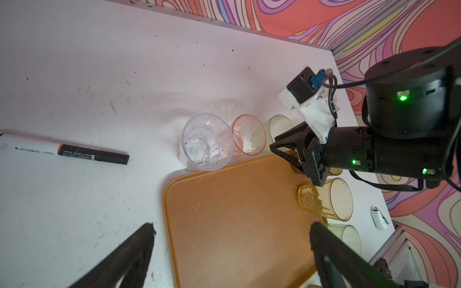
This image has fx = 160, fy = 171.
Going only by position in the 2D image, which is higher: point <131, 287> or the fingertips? the fingertips
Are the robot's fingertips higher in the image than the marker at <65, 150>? no
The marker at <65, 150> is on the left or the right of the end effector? left
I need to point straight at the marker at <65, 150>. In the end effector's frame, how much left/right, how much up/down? 22.6cm left and 2.2cm down
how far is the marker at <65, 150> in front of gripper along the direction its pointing 13.4cm
